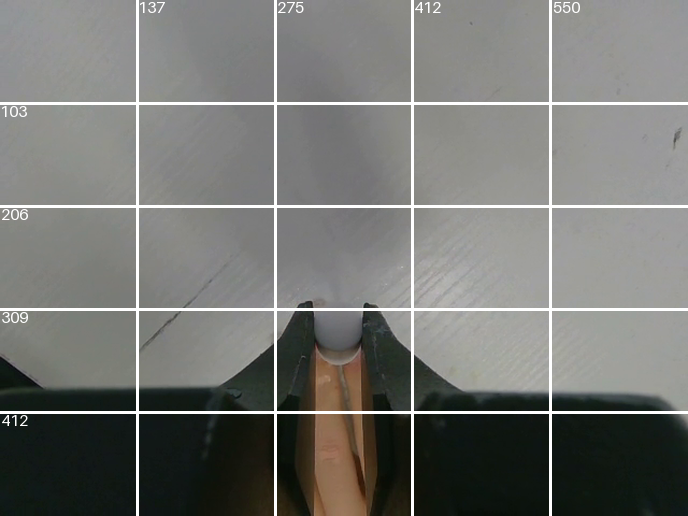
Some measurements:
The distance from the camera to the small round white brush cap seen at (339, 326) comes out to 0.127 m.
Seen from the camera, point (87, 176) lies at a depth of 0.162 m.
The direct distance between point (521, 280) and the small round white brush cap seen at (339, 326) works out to 0.093 m.
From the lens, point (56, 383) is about 0.187 m away.
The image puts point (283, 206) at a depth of 0.167 m.
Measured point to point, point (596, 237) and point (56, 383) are 0.243 m apart.
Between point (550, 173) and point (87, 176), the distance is 0.181 m.
